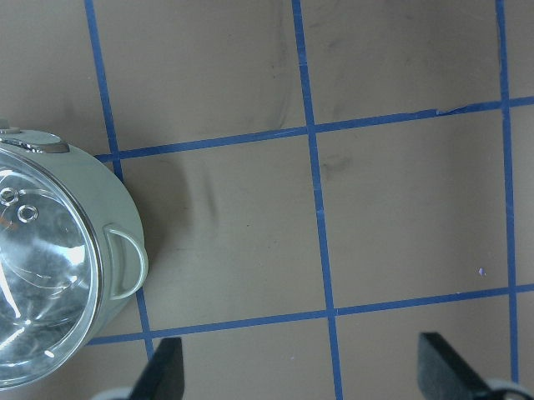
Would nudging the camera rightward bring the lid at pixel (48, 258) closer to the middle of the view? No
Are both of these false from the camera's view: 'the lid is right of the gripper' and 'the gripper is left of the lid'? Yes
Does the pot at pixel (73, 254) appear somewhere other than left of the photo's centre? No
